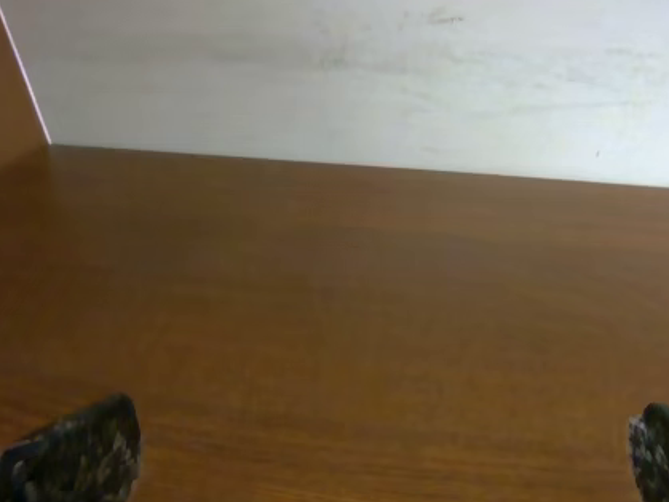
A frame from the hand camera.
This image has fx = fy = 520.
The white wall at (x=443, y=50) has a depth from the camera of 547 millimetres.
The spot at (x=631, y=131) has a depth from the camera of 536 millimetres.
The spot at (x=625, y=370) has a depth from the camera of 326 millimetres.
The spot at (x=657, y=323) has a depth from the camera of 363 millimetres.
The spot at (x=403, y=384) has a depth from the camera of 331 millimetres.
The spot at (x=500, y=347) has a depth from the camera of 353 millimetres.
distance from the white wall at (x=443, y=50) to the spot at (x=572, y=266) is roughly 273 millimetres
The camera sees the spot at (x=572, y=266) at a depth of 433 millimetres.
